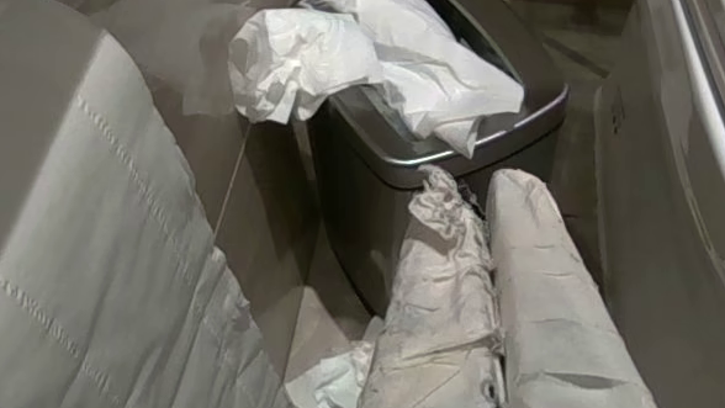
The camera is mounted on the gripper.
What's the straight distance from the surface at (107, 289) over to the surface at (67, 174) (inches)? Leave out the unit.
1.4

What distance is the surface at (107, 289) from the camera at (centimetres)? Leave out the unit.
21.8

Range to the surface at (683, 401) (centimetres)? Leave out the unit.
62.9

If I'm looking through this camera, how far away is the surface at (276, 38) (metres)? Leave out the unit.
0.635

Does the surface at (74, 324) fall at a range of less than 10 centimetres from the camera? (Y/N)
N

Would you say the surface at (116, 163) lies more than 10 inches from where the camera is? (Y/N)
N

